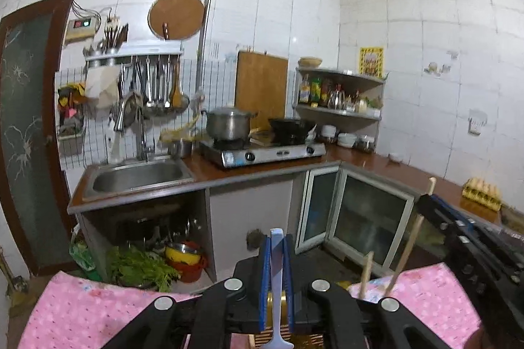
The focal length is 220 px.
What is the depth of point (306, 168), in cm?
125.8
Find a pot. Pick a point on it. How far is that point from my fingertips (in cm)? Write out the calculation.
Where the fingertips would meet: pixel (275, 245), depth ≈ 13.1 cm
Pot: pixel (228, 123), depth ≈ 111.0 cm
Ahead = object depth - fingertip depth = 111.0 - 13.1 = 97.9 cm
Right of the fingertips ≈ -24.4 cm
Down from the fingertips ≈ -36.2 cm
Distance = √(ahead² + right² + down²) = √(97.9² + (-24.4)² + (-36.2)²) = 107.2 cm
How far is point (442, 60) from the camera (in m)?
1.109
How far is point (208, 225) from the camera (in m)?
1.040
